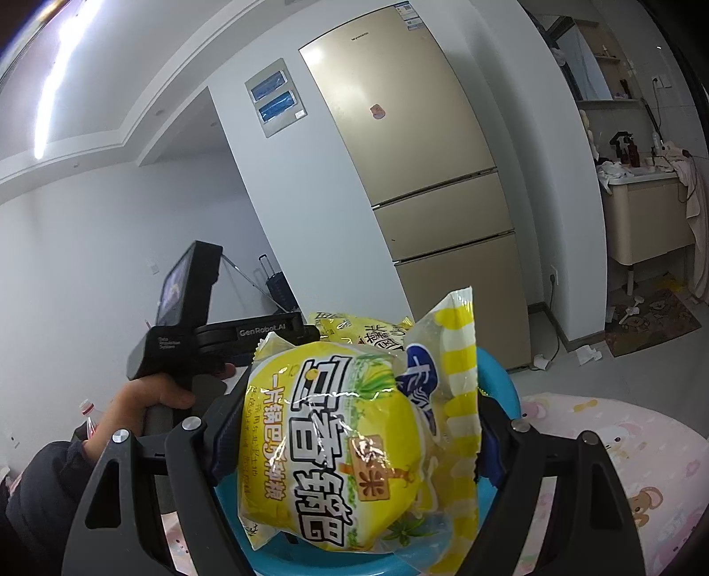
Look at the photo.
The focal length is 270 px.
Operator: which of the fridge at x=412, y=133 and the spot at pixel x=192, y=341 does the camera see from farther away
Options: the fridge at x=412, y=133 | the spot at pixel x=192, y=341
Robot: the fridge at x=412, y=133
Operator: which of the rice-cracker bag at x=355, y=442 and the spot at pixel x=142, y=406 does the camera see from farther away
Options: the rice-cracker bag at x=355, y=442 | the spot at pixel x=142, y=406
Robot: the spot at pixel x=142, y=406
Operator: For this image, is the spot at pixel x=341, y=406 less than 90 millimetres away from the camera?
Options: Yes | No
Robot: Yes
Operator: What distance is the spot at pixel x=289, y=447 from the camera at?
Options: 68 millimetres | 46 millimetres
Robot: 68 millimetres
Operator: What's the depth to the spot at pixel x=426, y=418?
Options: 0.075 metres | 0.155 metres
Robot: 0.075 metres
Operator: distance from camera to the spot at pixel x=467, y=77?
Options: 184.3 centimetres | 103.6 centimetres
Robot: 103.6 centimetres
